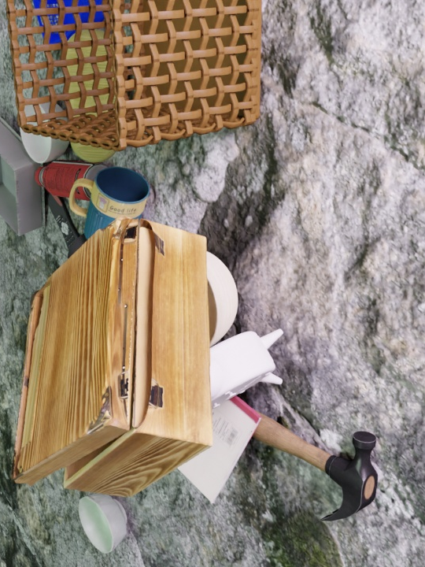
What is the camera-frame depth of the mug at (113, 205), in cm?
110.2
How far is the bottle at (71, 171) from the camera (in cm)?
120.0
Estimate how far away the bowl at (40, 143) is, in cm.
122.2
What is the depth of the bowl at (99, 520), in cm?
142.4
